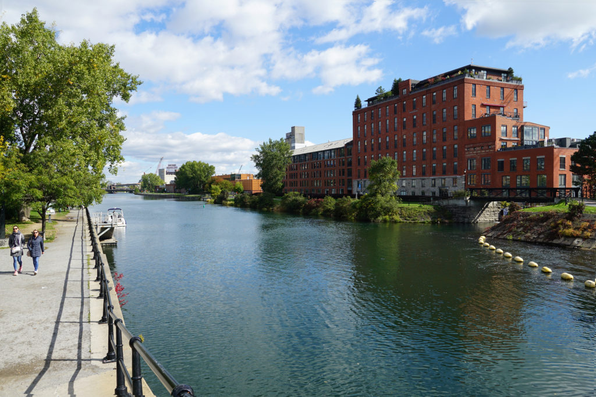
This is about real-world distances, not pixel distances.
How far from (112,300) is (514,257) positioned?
1206 inches

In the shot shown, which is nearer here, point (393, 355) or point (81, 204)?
point (393, 355)

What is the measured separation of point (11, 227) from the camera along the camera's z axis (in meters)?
37.1

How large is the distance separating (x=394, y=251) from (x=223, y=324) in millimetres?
22917

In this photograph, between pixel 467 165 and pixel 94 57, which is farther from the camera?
pixel 467 165

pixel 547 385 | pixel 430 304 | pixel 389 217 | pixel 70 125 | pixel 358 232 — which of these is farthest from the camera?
pixel 389 217

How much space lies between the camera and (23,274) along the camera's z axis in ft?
60.8

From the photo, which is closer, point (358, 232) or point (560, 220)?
point (560, 220)

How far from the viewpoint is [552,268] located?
28562 millimetres

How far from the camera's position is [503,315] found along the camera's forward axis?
733 inches

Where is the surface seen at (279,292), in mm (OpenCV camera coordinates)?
(-1055, 5394, 22500)

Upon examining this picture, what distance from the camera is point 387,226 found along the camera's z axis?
59.7m

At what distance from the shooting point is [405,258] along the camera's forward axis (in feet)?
109

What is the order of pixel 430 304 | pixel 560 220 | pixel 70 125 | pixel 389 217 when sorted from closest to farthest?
1. pixel 430 304
2. pixel 70 125
3. pixel 560 220
4. pixel 389 217

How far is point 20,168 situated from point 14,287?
1676 centimetres

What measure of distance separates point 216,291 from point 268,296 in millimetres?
3175

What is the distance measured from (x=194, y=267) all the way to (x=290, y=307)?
12257 millimetres

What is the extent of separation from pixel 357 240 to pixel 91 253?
1083 inches

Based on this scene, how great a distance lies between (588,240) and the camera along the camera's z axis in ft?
122

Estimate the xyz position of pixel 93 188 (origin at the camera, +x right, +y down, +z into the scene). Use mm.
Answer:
(-24094, -1234, 46031)

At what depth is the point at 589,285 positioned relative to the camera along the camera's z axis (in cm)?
2319

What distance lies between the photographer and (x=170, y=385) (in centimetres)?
428

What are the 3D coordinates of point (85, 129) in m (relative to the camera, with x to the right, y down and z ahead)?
(-18.27, -5.95, 33.56)
